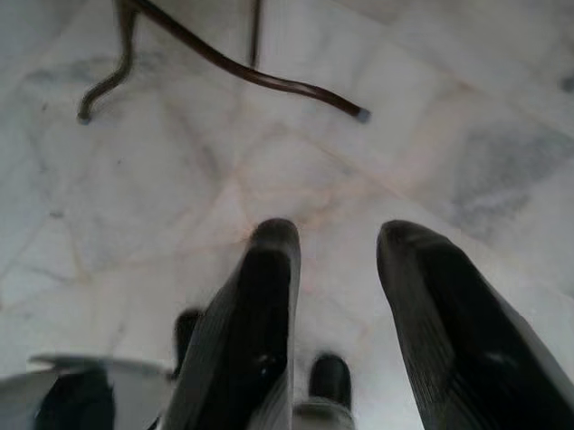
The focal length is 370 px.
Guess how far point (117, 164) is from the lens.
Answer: about 83.6 centimeters
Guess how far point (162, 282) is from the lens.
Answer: about 73.3 centimeters
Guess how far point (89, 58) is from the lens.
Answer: about 90.4 centimeters
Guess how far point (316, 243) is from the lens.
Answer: about 69.0 centimeters
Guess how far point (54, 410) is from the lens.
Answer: about 30.3 centimeters
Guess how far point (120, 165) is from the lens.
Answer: about 83.3 centimeters
